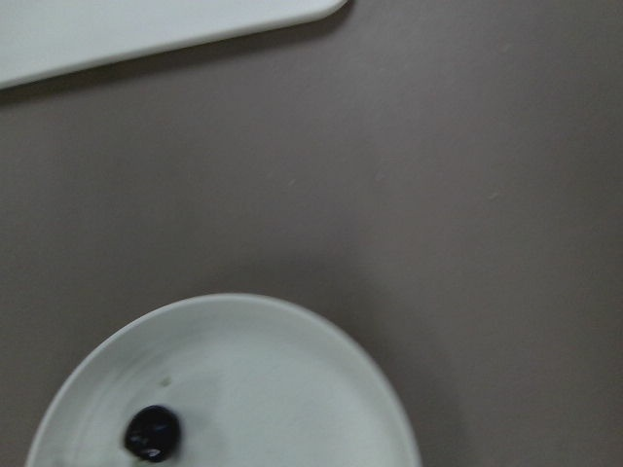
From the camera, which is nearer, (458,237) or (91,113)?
(458,237)

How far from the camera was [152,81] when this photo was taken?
29.2 cm

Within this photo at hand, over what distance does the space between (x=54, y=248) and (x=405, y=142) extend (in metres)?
0.23

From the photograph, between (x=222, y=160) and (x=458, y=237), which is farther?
(x=222, y=160)

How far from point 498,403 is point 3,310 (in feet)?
0.96

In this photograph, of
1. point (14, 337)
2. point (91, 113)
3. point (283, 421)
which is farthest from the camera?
point (91, 113)

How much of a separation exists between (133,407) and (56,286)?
8.9 centimetres

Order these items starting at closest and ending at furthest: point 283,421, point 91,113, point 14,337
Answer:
point 283,421 < point 14,337 < point 91,113

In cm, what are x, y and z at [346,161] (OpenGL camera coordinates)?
(2.0, 4.3, -27.1)

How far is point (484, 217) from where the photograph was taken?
25.9 cm

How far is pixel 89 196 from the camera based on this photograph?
28.1cm

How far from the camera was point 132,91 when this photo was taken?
291mm

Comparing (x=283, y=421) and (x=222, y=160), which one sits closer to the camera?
(x=283, y=421)

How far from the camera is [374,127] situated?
0.895 feet

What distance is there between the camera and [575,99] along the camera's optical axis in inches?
10.42

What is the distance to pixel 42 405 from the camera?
260 millimetres

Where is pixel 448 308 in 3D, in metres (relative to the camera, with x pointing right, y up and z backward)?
(0.076, -0.043, -0.251)

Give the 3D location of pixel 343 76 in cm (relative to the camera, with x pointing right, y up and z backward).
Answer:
(1.9, 9.7, -28.1)

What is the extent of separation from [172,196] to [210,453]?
15.0cm

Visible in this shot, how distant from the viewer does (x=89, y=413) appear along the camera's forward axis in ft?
0.78

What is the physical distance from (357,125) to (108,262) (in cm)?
17.3

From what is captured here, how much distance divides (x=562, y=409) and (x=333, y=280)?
0.14 meters

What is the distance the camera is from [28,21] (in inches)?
12.05
